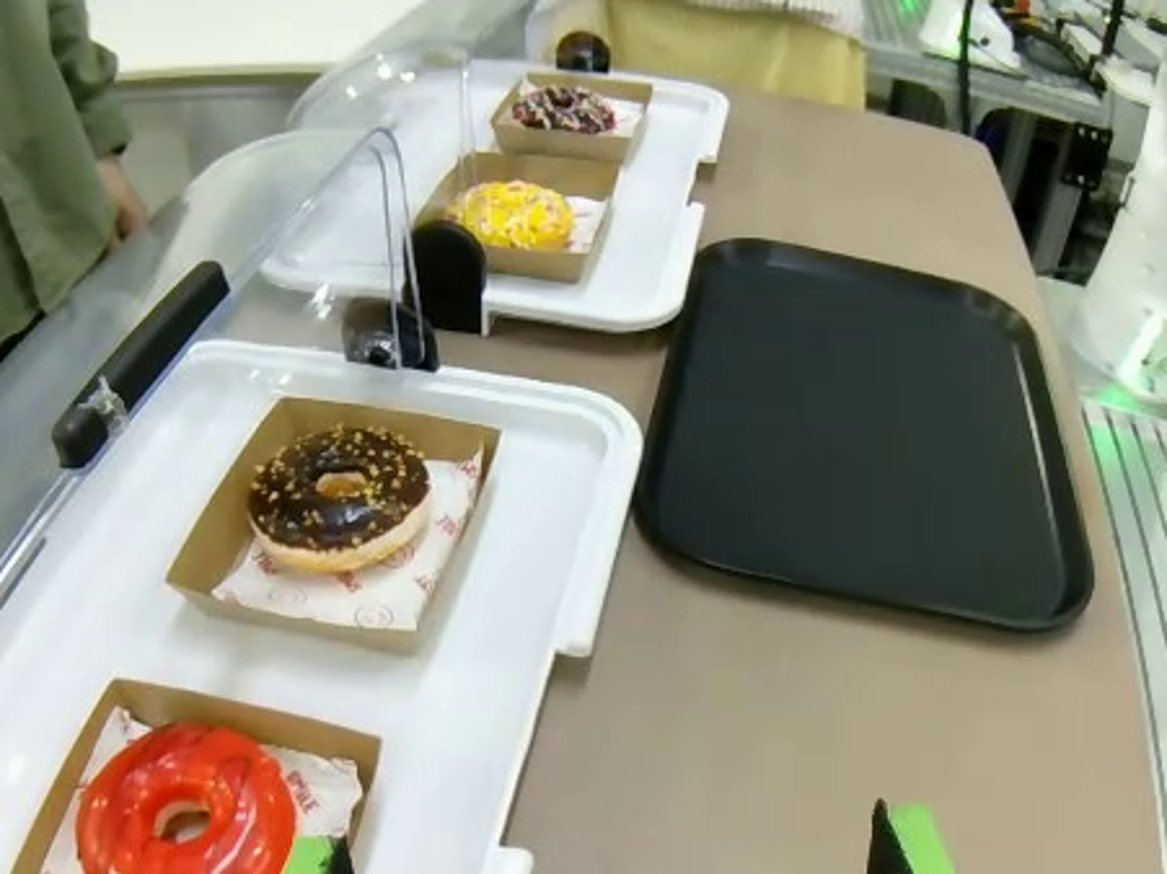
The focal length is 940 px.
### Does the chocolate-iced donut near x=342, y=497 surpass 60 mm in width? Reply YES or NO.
YES

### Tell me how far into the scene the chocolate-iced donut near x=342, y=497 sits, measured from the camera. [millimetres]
It's about 449 mm away.

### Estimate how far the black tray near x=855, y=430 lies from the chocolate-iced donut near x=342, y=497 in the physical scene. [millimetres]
The distance is about 311 mm.

